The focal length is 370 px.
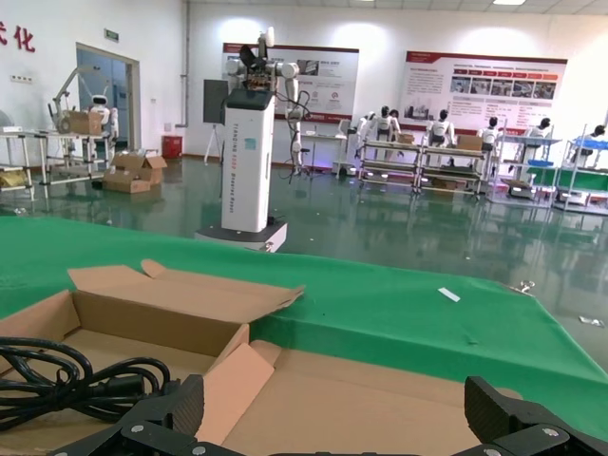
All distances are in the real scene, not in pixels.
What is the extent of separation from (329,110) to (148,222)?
396.9 centimetres

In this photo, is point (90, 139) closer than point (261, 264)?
No

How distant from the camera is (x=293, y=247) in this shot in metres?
3.212

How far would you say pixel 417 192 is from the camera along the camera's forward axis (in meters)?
5.845

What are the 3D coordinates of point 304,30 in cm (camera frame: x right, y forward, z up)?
(-2.7, 621.7, 335.3)

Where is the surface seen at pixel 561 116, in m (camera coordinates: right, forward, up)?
(4.056, 5.835, 1.808)

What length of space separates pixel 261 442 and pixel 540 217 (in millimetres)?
5695

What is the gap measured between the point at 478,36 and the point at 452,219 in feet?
11.051

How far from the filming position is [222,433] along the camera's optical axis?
0.314 m

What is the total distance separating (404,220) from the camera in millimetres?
4337

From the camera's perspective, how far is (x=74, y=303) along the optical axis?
487mm

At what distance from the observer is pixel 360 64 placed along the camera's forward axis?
6216 millimetres

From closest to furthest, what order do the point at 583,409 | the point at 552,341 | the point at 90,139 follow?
the point at 583,409 < the point at 552,341 < the point at 90,139

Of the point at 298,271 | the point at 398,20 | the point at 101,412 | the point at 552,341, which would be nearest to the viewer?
the point at 101,412

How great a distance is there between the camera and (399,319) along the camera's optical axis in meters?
0.575

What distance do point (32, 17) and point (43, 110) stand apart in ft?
3.591

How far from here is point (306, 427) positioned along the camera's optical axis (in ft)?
1.136

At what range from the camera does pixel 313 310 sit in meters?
0.576

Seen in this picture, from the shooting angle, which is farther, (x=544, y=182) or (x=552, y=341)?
(x=544, y=182)

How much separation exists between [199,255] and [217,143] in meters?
6.422

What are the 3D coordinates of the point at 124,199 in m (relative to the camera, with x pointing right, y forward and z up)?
(-2.118, 4.332, 0.355)

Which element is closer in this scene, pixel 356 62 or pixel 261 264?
pixel 261 264

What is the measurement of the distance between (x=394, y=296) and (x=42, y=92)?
5817 millimetres
